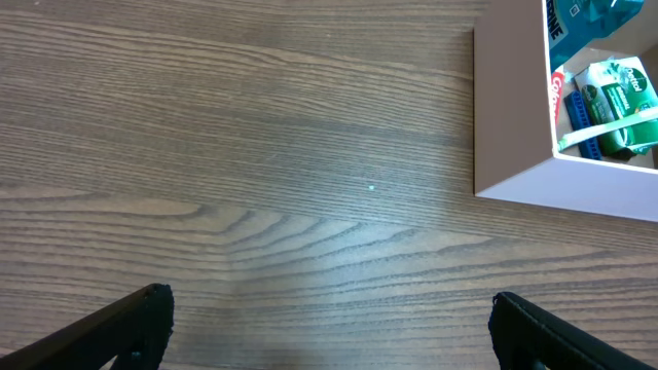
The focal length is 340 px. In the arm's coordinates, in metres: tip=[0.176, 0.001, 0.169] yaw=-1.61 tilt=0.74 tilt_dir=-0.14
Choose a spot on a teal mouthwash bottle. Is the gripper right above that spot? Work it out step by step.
Teal mouthwash bottle: pixel (583, 20)
Where the gripper would land: (307, 289)
Offset right in the picture ~ 0.175 m
Offset up in the picture ~ 0.177 m
Picture right, in the arm's axes = (cos(yaw), sin(yaw)) = (cos(-1.61), sin(-1.61)) = (-0.039, -0.999)
Picture up, in the arm's axes = (-sin(yaw), cos(yaw)) = (0.999, -0.039)
Move = offset right * picture right + offset up * picture up = 0.175 * (-0.039, -0.999) + 0.177 * (0.999, -0.039) = (0.170, -0.182) m
Goal = tip + move = (0.176, 0.001) + (0.170, -0.182) = (0.346, -0.181) m
Length of the move = sqrt(0.170**2 + (-0.182)**2) = 0.249 m
Lined up (within 0.02 m)? 0.249 >= 0.02, so no
